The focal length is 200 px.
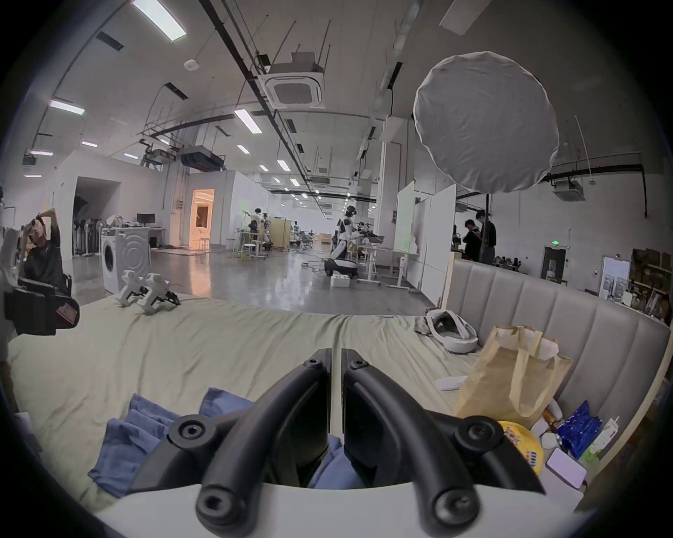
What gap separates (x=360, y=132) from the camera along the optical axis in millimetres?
5630

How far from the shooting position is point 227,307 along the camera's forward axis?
904 mm

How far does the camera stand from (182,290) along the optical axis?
2.426 meters

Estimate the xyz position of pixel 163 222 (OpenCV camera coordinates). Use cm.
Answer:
(-604.7, -163.0, 515.8)

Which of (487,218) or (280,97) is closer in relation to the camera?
(487,218)

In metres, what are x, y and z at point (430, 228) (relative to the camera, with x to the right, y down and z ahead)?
(1.640, -0.707, 3.197)

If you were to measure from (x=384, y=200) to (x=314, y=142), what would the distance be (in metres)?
3.487

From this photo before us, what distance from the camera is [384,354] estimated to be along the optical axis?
0.664 meters

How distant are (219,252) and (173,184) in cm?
315.4

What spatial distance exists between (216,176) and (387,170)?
234.31 inches

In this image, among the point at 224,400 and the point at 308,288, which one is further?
the point at 308,288

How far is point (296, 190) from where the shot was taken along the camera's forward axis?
22.826 ft

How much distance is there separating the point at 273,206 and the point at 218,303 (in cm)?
687.2

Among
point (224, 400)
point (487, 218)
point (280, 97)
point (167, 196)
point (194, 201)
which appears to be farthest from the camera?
point (194, 201)

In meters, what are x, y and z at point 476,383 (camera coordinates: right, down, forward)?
(0.290, 0.237, 0.302)

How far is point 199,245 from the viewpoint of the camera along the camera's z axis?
19.829 feet

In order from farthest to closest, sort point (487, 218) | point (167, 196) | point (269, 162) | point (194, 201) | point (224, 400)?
point (269, 162) → point (194, 201) → point (167, 196) → point (487, 218) → point (224, 400)

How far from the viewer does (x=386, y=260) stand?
544.7 cm

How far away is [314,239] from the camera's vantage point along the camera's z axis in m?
6.964

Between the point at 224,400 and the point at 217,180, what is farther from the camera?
the point at 217,180

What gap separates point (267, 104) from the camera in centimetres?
337.7

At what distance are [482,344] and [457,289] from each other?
32.9 cm

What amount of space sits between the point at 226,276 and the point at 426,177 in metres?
6.739
